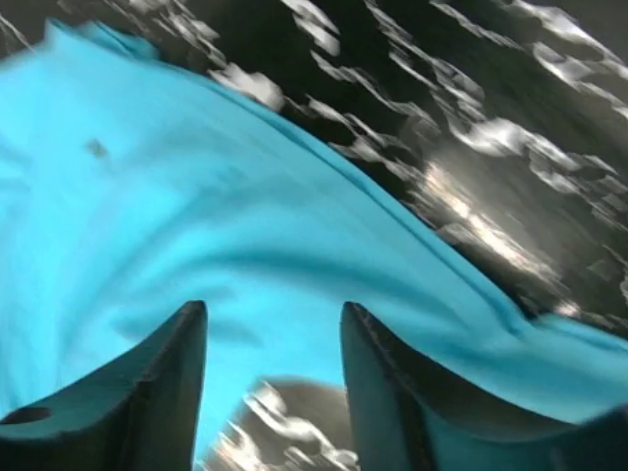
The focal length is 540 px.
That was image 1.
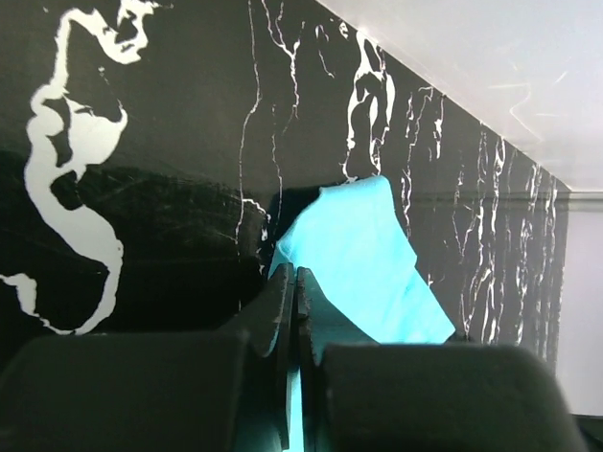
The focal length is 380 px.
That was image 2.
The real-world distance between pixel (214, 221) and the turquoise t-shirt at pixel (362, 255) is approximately 3 in.
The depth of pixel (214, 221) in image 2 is 5 in.
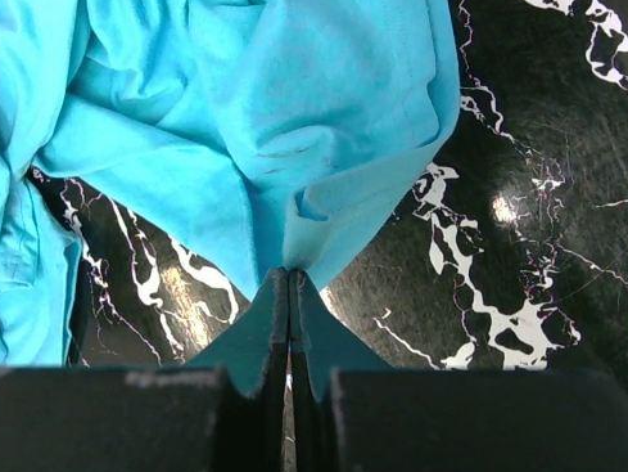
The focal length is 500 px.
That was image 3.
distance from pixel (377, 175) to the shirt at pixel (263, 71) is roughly 3 in
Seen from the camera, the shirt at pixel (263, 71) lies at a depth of 9 in.
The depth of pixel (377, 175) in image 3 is 8 in.
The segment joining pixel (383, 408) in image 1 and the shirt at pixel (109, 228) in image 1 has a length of 12 in.
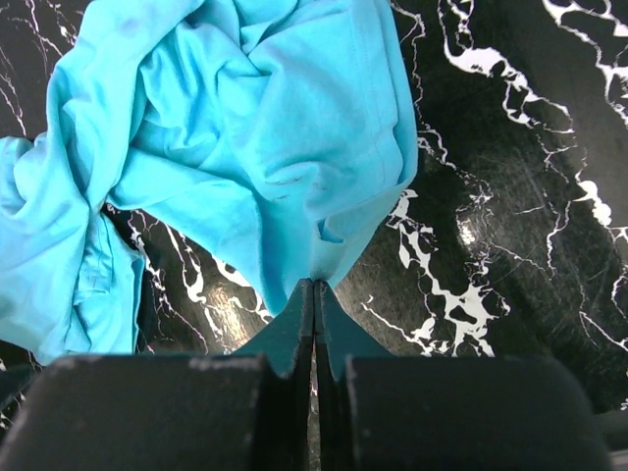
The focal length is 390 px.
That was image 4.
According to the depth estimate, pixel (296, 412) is 2 in from the camera.
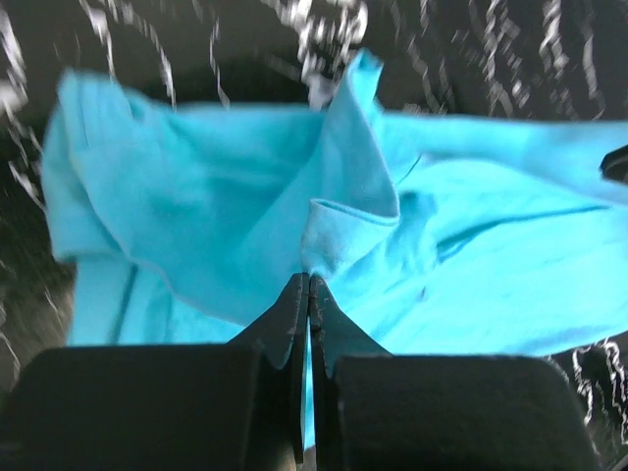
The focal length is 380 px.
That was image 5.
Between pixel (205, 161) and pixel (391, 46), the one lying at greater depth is pixel (391, 46).
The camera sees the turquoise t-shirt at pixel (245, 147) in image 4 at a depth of 9 in.
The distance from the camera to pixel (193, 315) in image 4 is 13 in.
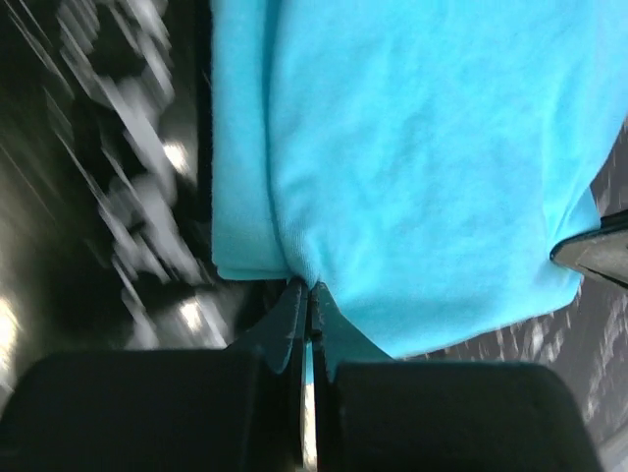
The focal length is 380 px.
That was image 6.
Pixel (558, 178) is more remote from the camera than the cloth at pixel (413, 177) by 2 in.
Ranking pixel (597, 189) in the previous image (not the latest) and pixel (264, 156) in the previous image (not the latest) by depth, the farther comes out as pixel (597, 189) in the previous image (not the latest).
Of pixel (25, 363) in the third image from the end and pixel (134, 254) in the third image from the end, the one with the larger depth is pixel (25, 363) in the third image from the end.
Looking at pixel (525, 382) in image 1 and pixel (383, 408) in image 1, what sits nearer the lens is pixel (383, 408) in image 1.
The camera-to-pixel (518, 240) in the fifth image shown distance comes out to 12 in.
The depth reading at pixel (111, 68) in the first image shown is 13 in.
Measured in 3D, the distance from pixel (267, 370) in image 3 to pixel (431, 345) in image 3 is 8 in.
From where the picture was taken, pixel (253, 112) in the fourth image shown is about 9 in away.
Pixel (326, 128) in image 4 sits 9 in from the camera.
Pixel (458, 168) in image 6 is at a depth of 6 in.
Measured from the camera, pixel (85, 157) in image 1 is 13 in away.
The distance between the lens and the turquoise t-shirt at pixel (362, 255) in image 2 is 7 in.
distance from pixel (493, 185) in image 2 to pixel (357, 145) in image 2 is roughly 8 in
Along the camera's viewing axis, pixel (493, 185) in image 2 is 13 in out.
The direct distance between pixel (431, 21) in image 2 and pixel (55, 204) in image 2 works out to 7 in.
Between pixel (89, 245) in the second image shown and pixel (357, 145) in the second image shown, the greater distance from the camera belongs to pixel (357, 145) in the second image shown.
